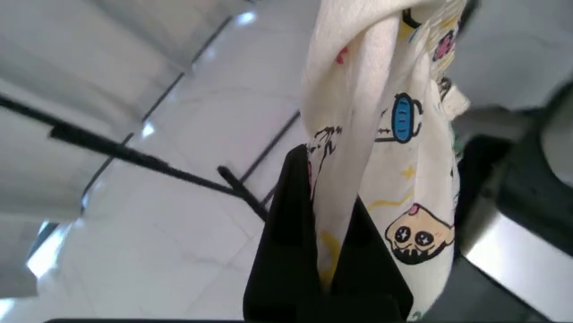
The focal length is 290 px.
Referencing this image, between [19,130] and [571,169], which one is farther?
[19,130]

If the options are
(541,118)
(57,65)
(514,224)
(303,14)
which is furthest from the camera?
(303,14)

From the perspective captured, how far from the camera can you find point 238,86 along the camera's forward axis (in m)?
1.380

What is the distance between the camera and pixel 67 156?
1386mm

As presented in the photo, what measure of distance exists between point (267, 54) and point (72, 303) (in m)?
1.497

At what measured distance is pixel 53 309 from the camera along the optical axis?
139.0cm

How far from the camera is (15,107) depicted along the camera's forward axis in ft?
1.618

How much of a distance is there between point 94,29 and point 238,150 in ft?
2.464

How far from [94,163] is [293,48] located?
1.172m

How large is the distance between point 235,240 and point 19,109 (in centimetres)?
80.9

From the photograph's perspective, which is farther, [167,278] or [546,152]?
[167,278]

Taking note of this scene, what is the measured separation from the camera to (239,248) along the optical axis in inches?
44.61

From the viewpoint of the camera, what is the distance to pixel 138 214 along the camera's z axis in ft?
4.517

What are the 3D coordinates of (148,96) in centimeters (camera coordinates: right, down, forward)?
(-70.3, -34.2, 148.0)

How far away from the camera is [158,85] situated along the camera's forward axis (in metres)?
1.480

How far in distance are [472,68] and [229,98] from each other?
0.988 metres

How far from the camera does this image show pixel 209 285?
1134mm

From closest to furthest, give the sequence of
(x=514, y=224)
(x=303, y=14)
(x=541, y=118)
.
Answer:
(x=514, y=224), (x=541, y=118), (x=303, y=14)

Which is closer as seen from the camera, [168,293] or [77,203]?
[168,293]

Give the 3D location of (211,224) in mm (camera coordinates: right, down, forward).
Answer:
(-306, 257, 1212)

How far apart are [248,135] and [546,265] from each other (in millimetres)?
1132

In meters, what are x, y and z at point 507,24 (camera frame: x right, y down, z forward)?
(0.771, -0.482, 0.997)

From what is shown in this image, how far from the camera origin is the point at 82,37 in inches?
44.87
